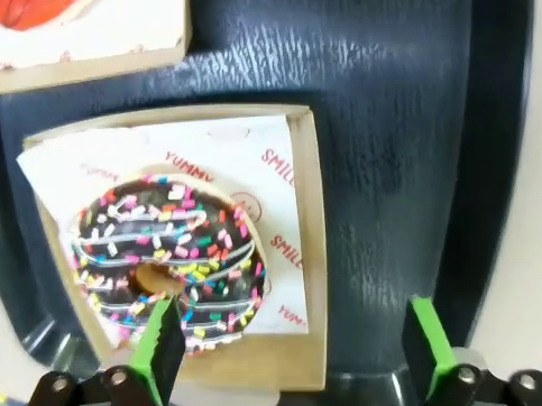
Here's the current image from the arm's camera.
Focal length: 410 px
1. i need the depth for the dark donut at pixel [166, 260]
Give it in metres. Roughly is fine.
0.17 metres, roughly.
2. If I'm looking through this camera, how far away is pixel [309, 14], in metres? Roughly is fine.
Somewhere near 0.16 metres.
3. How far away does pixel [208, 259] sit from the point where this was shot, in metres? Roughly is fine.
It's roughly 0.17 metres from the lens.
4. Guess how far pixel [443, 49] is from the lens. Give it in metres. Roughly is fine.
Maybe 0.16 metres.
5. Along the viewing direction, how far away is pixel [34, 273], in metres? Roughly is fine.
Pixel [34, 273] sits about 0.24 metres away.
